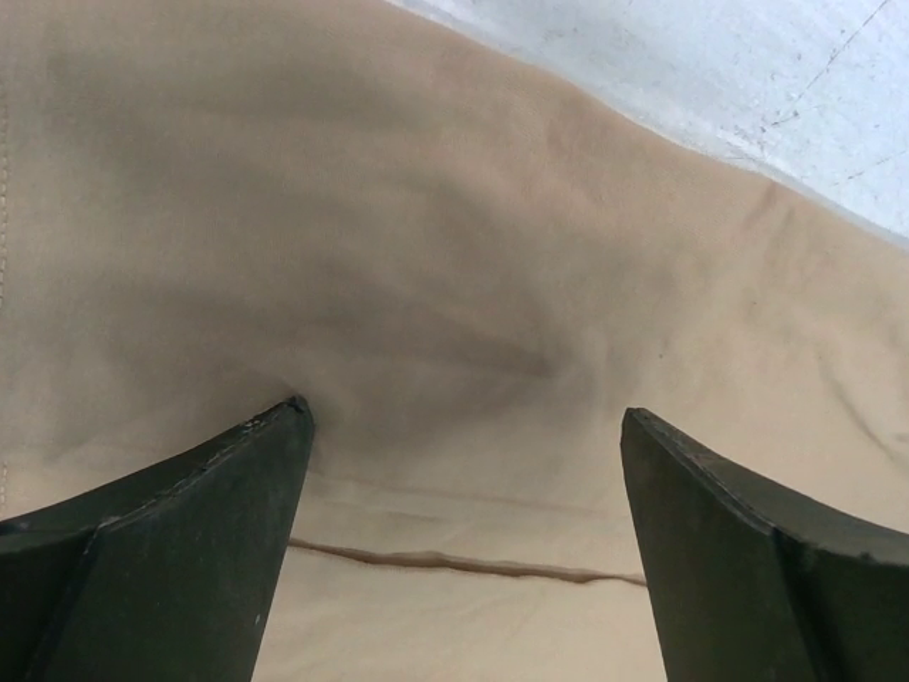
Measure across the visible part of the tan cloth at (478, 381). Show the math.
Real span ≈ 13.3 cm
Edges: (468, 557), (499, 56)
Span in the image = sqrt((499 - 468)^2 + (557 - 56)^2) = 502 px
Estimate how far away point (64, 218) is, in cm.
11.8
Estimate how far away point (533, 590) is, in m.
0.194
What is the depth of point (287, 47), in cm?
11.5
